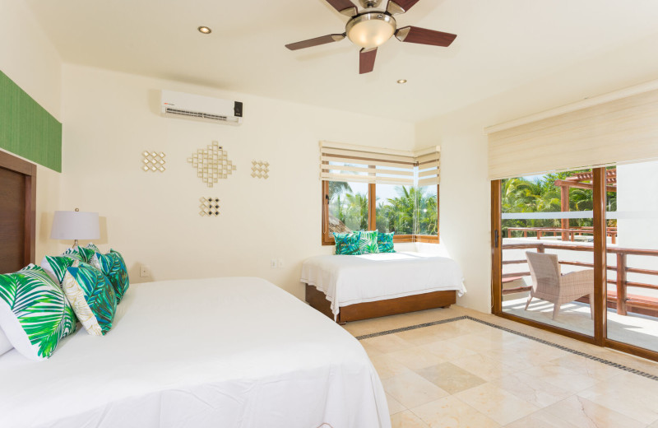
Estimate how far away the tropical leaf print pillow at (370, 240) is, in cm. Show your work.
Endpoints: (369, 230), (369, 253)
Real span ~ 30.2 cm
Apparent span = 253 - 230 = 23 px
Focal length ~ 330 px
Distance = focal length * real span / apparent span = 330 * 30.2 / 23 = 433.3 cm
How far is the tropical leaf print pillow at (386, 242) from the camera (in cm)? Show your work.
Endpoints: (386, 232), (386, 252)
Real span ~ 27.6 cm
Apparent span = 252 - 232 = 20 px
Distance = focal length * real span / apparent span = 330 * 27.6 / 20 = 455.4 cm
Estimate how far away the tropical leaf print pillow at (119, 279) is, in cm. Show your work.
Endpoints: (112, 249), (119, 302)
Real span ~ 34.5 cm
Apparent span = sqrt((119 - 112)**2 + (302 - 249)**2) = 53 px
Distance = focal length * real span / apparent span = 330 * 34.5 / 53 = 214.8 cm
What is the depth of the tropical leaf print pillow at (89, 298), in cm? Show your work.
Endpoints: (73, 263), (110, 329)
Real span ~ 34.2 cm
Apparent span = sqrt((110 - 73)**2 + (329 - 263)**2) = 76 px
Distance = focal length * real span / apparent span = 330 * 34.2 / 76 = 148.5 cm
